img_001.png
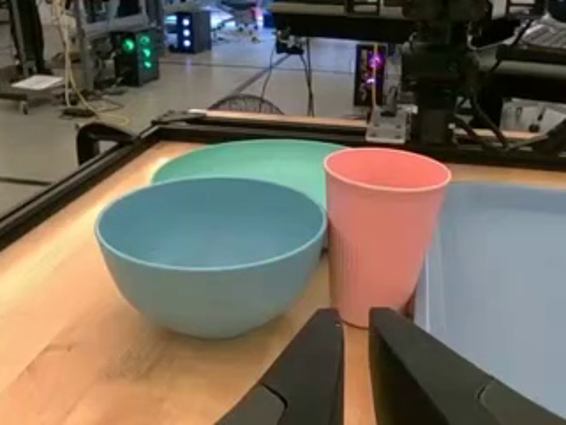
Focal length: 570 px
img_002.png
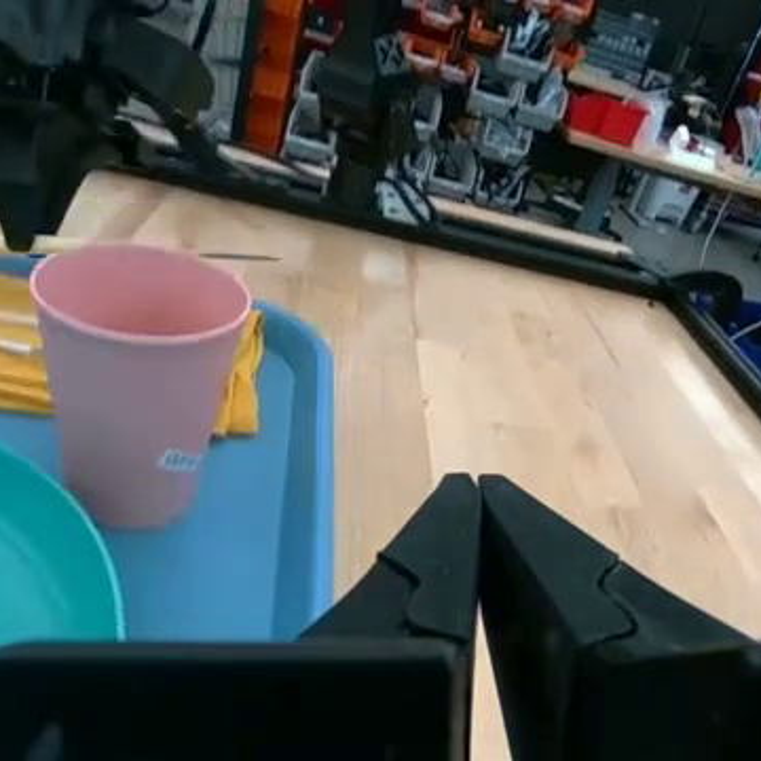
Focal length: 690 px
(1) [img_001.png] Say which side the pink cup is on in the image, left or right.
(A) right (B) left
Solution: (A)
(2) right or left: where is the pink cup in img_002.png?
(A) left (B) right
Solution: (A)
